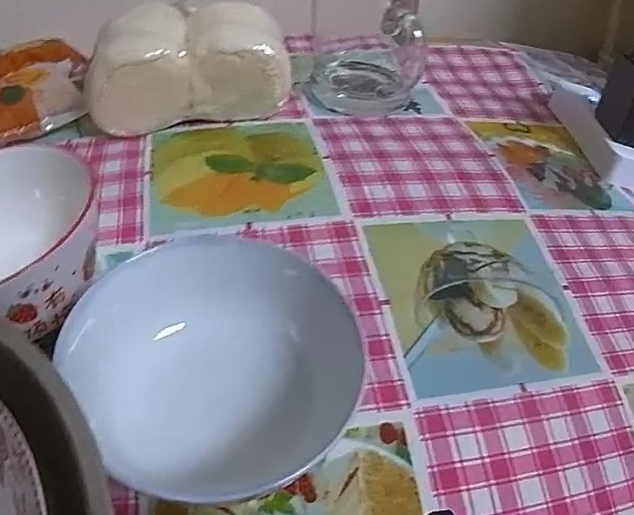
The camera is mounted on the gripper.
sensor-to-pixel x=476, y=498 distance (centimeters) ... 21
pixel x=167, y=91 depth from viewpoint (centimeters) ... 35
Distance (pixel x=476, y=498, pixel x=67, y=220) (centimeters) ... 25
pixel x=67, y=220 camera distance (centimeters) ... 27
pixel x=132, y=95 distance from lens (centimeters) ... 35
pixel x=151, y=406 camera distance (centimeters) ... 20
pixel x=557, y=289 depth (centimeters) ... 30
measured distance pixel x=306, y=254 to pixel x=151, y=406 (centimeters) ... 13
